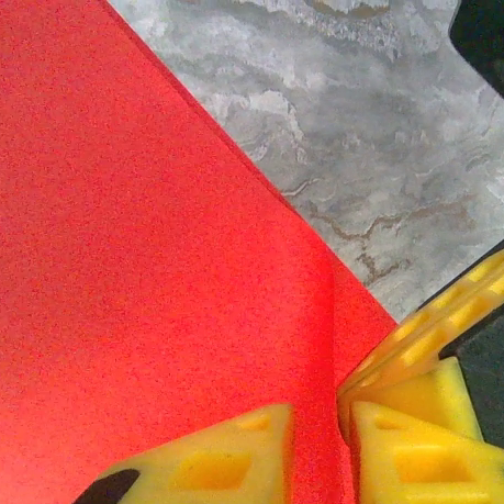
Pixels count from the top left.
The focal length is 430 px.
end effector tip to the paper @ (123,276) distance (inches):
2.3
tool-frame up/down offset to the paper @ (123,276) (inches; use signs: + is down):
-1.0
